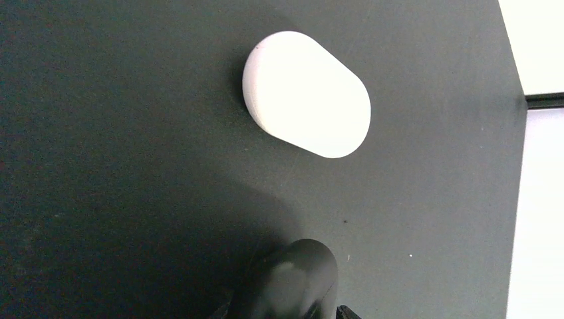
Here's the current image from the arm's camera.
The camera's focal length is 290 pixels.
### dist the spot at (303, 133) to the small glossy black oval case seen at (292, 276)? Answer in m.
0.050 m

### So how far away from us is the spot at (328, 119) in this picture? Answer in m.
0.114 m

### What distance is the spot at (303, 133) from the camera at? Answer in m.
0.109 m

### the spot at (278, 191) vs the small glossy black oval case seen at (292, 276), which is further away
the spot at (278, 191)

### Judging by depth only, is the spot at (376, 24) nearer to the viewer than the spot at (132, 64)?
nope

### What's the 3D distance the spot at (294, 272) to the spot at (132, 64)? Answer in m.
0.079 m

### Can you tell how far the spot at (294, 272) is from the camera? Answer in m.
0.092 m

